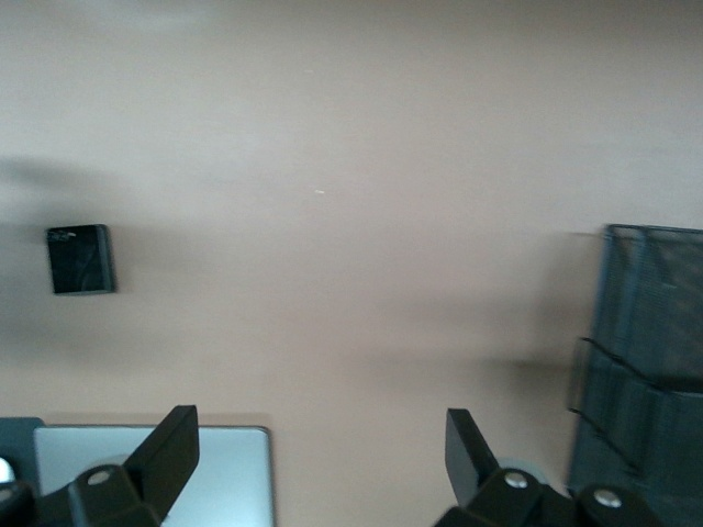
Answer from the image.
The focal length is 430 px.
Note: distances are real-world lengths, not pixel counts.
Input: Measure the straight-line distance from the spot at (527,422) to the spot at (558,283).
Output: Close to 6.9 inches.
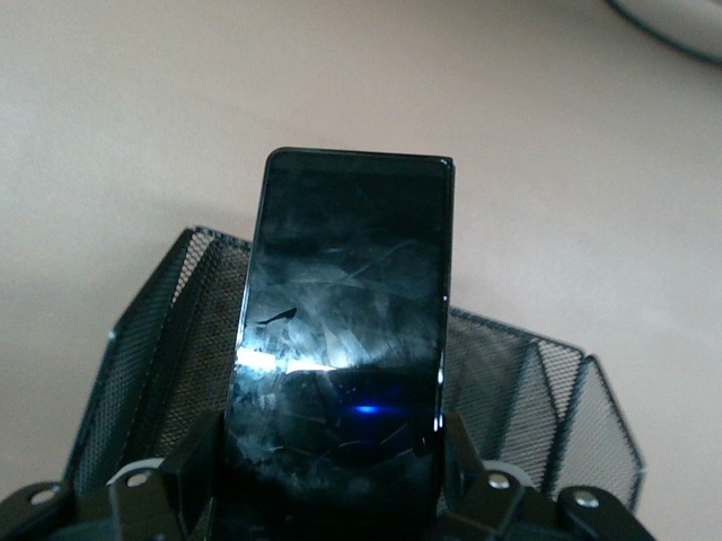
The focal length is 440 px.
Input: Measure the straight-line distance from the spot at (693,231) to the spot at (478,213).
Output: Close to 7.8 inches.
